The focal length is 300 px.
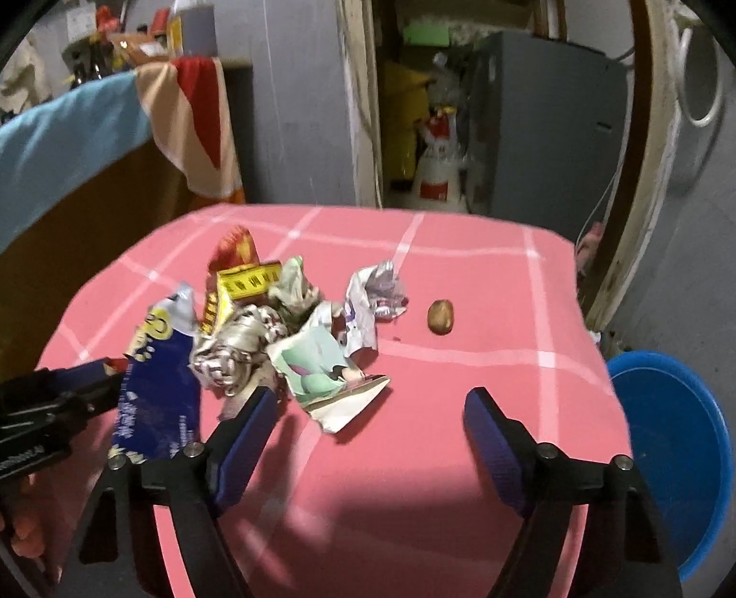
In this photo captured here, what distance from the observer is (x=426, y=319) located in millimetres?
177

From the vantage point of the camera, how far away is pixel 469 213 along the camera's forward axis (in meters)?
1.31

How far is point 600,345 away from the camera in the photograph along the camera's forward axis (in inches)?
26.76

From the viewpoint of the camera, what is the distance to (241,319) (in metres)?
0.15

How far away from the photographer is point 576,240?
3.005 ft

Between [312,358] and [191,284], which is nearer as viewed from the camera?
[312,358]

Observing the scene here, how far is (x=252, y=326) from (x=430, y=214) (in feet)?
0.70

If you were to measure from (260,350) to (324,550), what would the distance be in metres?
0.10

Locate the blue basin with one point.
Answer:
(677, 451)

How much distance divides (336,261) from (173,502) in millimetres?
205

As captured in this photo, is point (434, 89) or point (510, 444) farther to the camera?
point (434, 89)

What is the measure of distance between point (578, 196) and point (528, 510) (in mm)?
1114

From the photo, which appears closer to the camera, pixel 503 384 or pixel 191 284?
pixel 503 384

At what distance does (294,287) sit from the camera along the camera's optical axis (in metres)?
0.16

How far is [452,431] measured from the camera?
0.384ft

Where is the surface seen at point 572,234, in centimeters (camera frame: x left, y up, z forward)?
(-77.8, 25.5, 90.4)

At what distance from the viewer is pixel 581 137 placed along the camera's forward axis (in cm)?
66.9

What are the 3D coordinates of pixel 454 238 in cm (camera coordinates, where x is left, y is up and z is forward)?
(-7.5, 5.3, 24.3)
